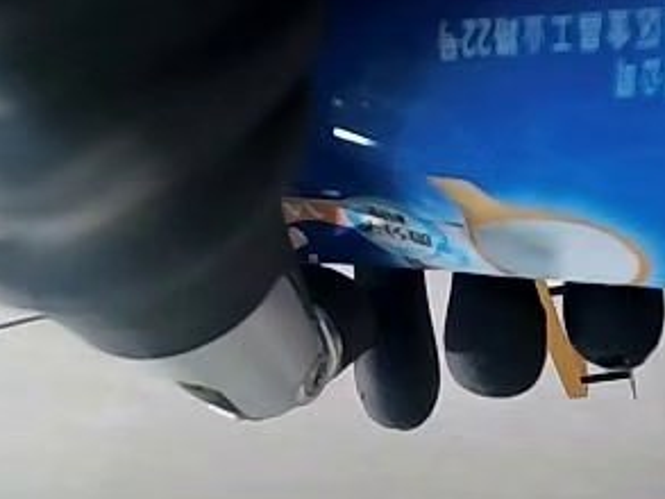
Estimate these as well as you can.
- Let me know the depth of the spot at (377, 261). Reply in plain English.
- The spot at (377, 261) lies at roughly 4.7 inches from the camera.
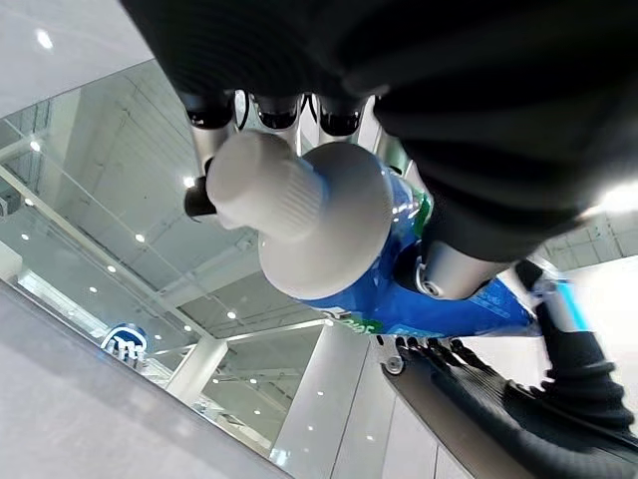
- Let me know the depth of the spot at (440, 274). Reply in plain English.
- The spot at (440, 274) lies at roughly 3.7 inches from the camera.
